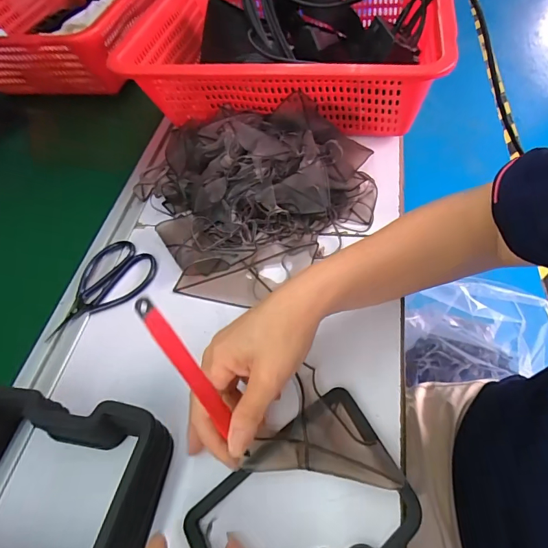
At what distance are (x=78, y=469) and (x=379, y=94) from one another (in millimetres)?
437

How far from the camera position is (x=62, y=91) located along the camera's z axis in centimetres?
63.6

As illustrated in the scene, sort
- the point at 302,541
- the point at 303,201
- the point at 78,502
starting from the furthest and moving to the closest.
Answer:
the point at 303,201 > the point at 78,502 > the point at 302,541

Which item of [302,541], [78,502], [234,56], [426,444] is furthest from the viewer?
[234,56]

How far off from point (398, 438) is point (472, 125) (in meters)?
1.48

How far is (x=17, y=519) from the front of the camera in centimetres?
33.0

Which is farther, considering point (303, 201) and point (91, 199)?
point (91, 199)

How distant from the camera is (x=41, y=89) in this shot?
0.64 metres

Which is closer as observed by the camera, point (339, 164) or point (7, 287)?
point (339, 164)

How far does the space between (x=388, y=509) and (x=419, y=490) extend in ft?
0.65

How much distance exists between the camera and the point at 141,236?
45.9 centimetres

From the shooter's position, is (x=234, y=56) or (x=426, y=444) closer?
(x=426, y=444)

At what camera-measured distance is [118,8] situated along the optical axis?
21.38 inches

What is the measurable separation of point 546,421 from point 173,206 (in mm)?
408

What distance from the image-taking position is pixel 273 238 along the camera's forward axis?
41.8 cm

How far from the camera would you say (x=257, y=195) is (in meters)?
0.41

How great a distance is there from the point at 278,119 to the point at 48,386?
0.35 m

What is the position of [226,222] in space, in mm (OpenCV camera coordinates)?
(-51, -59, 436)

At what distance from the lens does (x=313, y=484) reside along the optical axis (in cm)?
30.2

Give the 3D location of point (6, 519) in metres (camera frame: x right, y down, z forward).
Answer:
(-0.192, 0.175, 0.332)

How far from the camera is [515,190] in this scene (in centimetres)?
28.6

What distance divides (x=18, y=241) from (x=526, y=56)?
6.092 ft

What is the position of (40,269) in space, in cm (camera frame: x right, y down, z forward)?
(-45.9, -1.7, 83.7)
